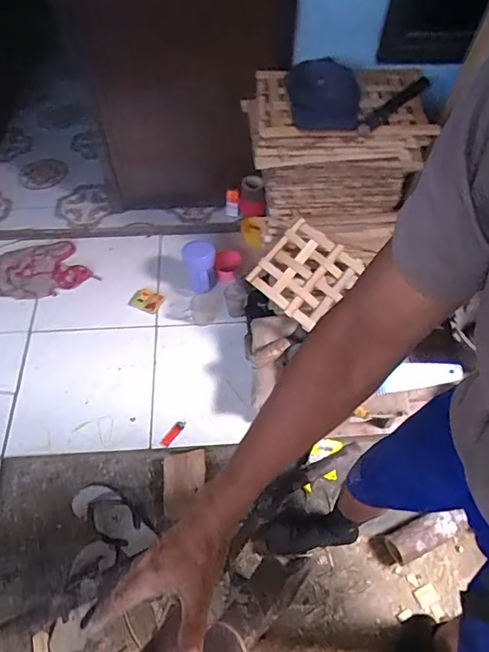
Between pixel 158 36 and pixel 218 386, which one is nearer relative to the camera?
pixel 158 36

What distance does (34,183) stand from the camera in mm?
1634

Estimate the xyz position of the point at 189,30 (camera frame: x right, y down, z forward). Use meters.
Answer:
(-0.133, -0.715, 1.102)

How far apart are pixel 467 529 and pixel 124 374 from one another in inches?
39.87

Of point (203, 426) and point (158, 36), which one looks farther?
point (203, 426)

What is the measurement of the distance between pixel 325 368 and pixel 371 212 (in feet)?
3.096

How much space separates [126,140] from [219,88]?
0.332 metres

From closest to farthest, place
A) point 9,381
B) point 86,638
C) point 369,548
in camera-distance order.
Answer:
point 86,638
point 369,548
point 9,381

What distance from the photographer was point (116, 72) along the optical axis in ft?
3.712

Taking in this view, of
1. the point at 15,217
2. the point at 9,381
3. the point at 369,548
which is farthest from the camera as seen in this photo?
the point at 15,217

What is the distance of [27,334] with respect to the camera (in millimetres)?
1371

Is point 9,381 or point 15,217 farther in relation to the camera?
point 15,217

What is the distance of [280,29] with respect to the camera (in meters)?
1.351

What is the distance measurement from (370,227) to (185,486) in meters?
0.840

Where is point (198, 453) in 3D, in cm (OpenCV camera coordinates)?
(-12.5, 34.6, 124.1)

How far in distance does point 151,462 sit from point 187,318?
44.6 centimetres

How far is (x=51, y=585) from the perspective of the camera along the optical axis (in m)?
1.108

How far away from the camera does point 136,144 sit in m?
1.445

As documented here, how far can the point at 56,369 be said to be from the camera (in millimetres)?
1335

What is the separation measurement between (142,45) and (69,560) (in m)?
1.252

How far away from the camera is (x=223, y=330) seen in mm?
1419

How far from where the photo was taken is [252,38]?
4.256 ft

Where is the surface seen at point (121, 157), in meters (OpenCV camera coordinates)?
(-0.397, -0.544, 1.469)
